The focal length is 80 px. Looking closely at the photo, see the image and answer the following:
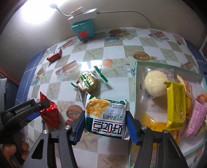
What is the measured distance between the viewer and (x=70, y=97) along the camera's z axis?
19.7cm

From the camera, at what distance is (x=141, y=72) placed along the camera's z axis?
0.16 metres

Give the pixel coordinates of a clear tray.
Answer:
(137, 83)

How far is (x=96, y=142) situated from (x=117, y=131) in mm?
84

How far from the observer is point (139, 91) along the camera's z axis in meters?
0.16

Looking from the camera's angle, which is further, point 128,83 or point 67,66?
point 67,66

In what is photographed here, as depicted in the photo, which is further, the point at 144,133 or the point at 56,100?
the point at 56,100

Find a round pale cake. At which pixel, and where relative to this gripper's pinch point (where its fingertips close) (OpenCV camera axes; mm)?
(155, 84), offset (94, -49, -1)

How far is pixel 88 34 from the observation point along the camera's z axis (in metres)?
0.26

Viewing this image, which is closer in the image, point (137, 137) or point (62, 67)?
point (137, 137)

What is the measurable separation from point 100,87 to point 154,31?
339 millimetres

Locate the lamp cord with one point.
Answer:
(129,11)

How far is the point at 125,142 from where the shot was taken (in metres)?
0.14

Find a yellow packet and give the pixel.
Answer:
(176, 106)

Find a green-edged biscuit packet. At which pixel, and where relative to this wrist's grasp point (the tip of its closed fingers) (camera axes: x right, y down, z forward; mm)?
(88, 83), offset (-39, -55, 49)

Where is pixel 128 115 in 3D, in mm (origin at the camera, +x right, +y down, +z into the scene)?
(31, 33, 100)

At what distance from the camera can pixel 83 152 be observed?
141mm

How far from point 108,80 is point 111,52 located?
3.81 inches

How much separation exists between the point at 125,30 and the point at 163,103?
304mm

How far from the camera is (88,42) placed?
0.27m

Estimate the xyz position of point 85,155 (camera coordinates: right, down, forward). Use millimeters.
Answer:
(-45, 151, 138)

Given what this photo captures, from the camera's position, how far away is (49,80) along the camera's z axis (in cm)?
24.0
